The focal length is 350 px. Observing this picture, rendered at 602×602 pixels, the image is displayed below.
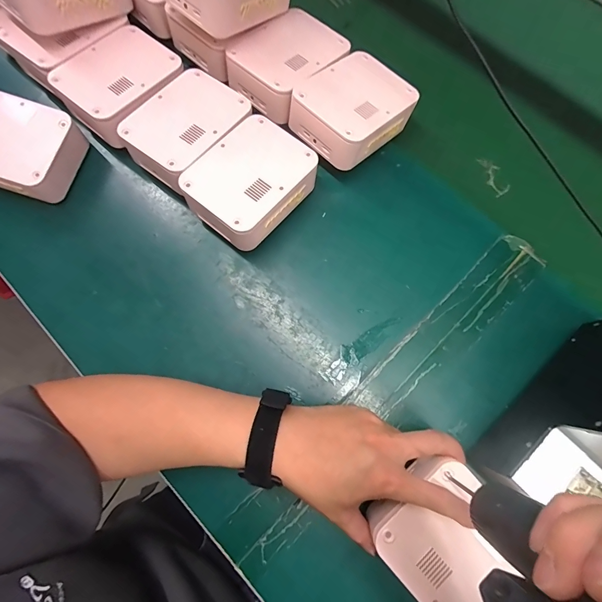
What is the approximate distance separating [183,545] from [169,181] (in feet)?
1.335

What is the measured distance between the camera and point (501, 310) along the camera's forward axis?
0.373 m

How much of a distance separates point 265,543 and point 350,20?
65.1 cm

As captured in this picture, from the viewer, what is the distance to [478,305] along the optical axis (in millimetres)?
374

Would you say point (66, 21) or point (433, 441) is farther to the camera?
point (66, 21)

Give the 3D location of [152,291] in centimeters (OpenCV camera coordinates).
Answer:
(-16.9, -1.1, 39.4)

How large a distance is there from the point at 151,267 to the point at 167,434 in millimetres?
199

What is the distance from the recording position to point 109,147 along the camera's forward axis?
43.3 centimetres

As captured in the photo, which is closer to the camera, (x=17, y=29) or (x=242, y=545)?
(x=242, y=545)

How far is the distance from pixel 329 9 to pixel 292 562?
0.683m

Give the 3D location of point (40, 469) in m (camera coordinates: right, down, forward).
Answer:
(-0.184, 0.119, 0.246)

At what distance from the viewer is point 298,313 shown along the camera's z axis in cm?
38.2

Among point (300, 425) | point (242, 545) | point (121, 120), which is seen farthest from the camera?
point (121, 120)

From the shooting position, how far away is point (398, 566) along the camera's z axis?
0.270 meters

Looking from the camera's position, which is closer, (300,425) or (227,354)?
(300,425)

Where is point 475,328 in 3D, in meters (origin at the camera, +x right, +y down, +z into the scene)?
(0.185, 0.030, 0.368)

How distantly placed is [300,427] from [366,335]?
0.441ft

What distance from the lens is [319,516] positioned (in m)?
0.333

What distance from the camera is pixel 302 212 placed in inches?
15.90

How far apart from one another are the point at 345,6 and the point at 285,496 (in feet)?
2.094

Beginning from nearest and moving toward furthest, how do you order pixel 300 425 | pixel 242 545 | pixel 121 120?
pixel 300 425 < pixel 242 545 < pixel 121 120

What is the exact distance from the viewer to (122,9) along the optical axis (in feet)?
1.365

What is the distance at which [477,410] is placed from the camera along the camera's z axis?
1.145 ft
